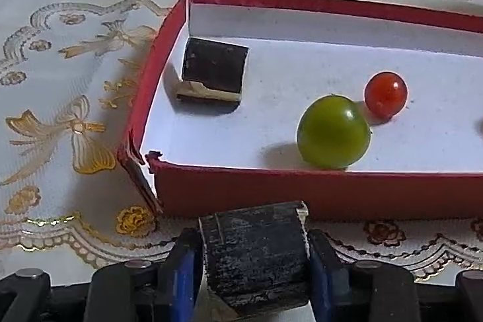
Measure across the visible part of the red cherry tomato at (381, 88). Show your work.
Real size ~ 2.5 cm
Endpoints: (373, 76), (397, 112)
Size in pixels = sqrt((397 - 373)**2 + (112 - 76)**2) = 43 px
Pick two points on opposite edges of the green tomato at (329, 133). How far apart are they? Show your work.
Real size ~ 3.5 cm
Endpoints: (298, 149), (364, 116)
Size in pixels = sqrt((364 - 298)**2 + (149 - 116)**2) = 74 px
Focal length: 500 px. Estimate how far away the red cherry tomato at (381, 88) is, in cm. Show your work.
Depth = focal length * real size / size in pixels = 500 * 2.5 / 43 = 29.1 cm
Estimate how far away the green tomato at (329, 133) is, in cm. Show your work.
Depth = focal length * real size / size in pixels = 500 * 3.5 / 74 = 23.6 cm
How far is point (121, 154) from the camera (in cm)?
18.6
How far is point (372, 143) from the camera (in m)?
0.264
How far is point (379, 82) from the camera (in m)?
0.278
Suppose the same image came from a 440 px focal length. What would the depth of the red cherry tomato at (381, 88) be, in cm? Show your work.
Depth = focal length * real size / size in pixels = 440 * 2.5 / 43 = 25.6 cm
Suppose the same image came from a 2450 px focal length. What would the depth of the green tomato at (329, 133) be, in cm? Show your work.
Depth = focal length * real size / size in pixels = 2450 * 3.5 / 74 = 115.9 cm
